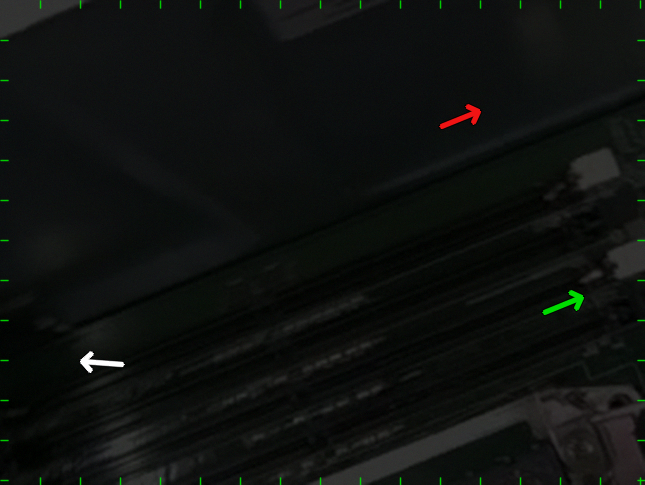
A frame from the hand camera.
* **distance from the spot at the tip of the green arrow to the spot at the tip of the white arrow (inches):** 4.5
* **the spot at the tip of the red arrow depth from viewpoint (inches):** 7.3
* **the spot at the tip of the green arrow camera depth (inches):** 8.2
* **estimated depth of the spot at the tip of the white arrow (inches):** 8.8
